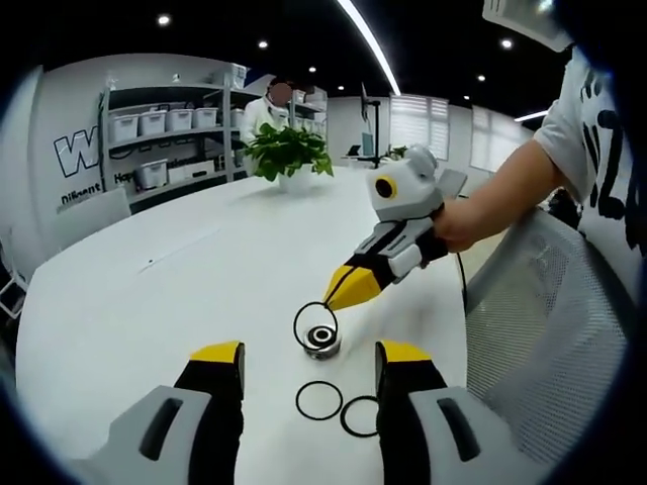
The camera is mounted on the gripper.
What's the range from the camera to the surface at <350, 334>?
a) 6 centimetres
b) 24 centimetres
c) 3 centimetres
d) 12 centimetres

b

What's the range from the camera to the surface at <293, 120>?
a) 144 centimetres
b) 217 centimetres
c) 96 centimetres
d) 325 centimetres

d

What's the range from the camera to the surface at <321, 371>?
a) 20 centimetres
b) 5 centimetres
c) 10 centimetres
d) 38 centimetres

a

